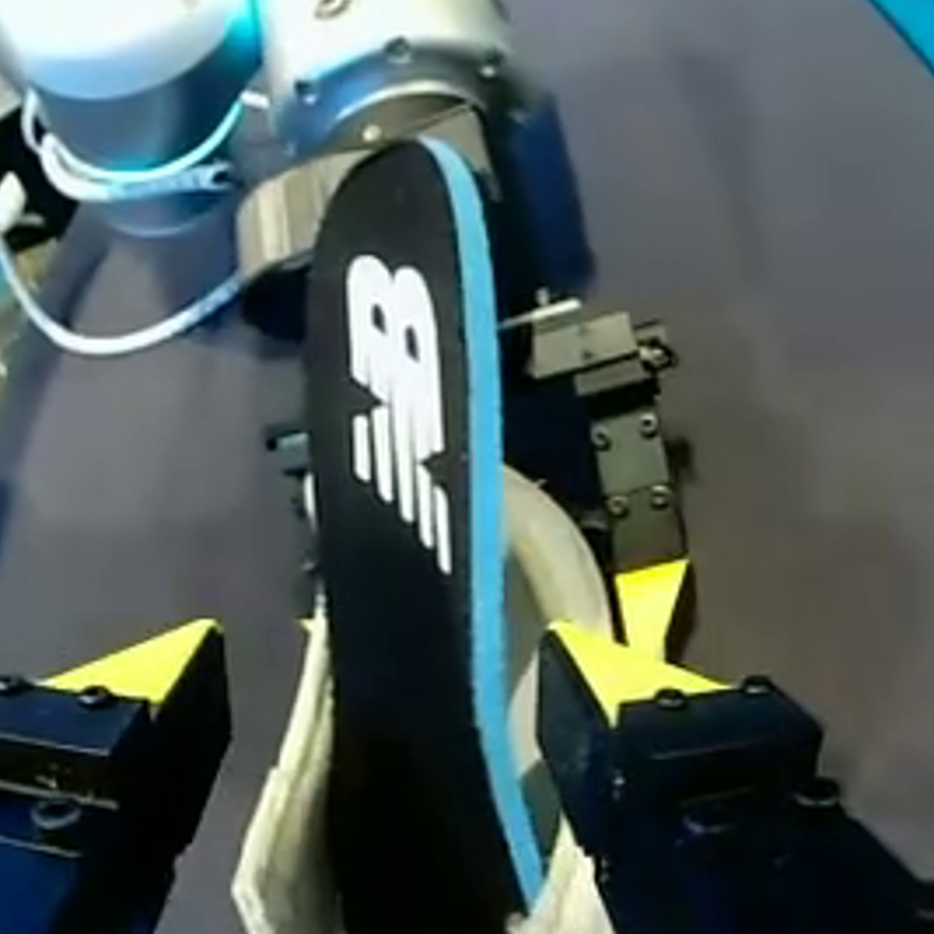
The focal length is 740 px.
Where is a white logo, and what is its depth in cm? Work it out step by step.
Position in the image: (393, 320)
Edges: (387, 266), (404, 520)
Apparent size = sqrt((404 - 387)^2 + (520 - 266)^2) = 255 px
Real size: about 4.9 cm
Distance = focal length * real size / apparent size = 740 * 4.9 / 255 = 14.2 cm
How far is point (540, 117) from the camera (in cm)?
40.3
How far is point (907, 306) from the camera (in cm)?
23.8
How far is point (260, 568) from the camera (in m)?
0.307
